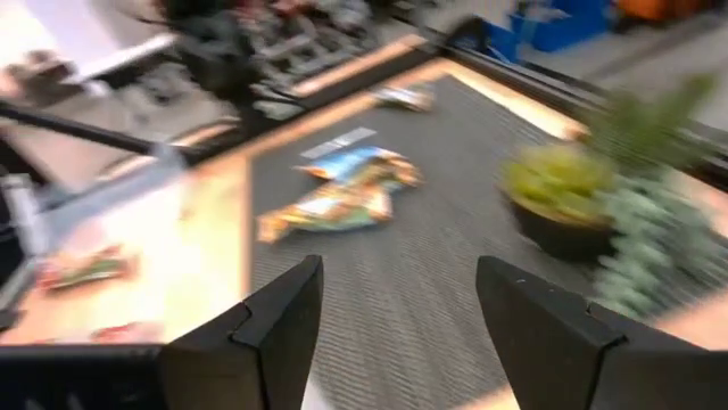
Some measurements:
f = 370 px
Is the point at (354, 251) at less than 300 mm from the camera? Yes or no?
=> no
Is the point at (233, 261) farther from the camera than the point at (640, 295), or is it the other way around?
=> Probably the point at (233, 261).
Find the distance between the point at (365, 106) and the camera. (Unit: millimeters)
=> About 608 mm.
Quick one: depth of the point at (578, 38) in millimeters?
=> Somewhere near 2450 mm.
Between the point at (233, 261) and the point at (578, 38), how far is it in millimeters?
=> They're about 2843 mm apart.
